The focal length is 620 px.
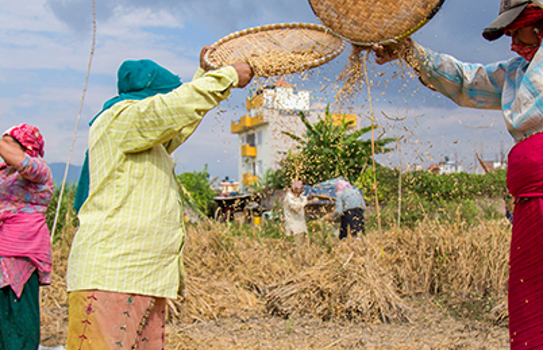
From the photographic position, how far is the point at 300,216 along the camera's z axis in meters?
8.75

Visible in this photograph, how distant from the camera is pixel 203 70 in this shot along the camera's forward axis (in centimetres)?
236

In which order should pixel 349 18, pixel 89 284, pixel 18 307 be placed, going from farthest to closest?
pixel 18 307 → pixel 349 18 → pixel 89 284

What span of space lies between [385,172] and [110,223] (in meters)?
17.8

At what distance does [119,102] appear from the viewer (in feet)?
7.08

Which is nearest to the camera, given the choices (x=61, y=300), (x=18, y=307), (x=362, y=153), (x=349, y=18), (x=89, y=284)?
(x=89, y=284)

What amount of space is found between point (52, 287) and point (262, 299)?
2177 mm

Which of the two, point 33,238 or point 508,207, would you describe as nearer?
point 33,238

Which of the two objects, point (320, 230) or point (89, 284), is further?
point (320, 230)

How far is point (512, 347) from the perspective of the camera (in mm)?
2174

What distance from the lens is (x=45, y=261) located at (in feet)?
13.8

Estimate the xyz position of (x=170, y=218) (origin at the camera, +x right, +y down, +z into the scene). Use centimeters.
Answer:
(-35, 15, 219)

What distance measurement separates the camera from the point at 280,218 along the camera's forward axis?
9.87 meters

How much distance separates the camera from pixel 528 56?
2265mm

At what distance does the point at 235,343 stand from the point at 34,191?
1958 mm

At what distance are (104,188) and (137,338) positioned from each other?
517 mm

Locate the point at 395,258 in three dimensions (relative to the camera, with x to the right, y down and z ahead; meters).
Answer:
(1.34, 0.91, 6.70)

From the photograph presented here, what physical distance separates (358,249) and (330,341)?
1.44 m

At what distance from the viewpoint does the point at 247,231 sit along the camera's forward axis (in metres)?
8.55

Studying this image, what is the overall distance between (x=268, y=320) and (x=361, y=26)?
3850 mm

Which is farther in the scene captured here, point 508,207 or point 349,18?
point 508,207

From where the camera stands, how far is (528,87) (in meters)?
2.08

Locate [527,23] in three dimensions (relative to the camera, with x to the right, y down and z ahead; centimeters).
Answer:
(91, -54, 222)
